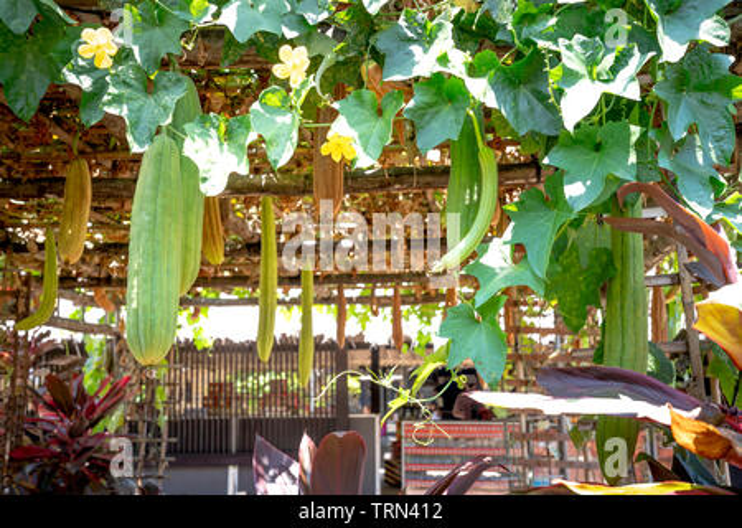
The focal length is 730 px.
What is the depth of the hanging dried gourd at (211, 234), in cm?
278.5
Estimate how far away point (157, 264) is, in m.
1.245
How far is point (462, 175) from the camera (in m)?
1.274
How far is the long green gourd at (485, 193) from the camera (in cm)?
119.4
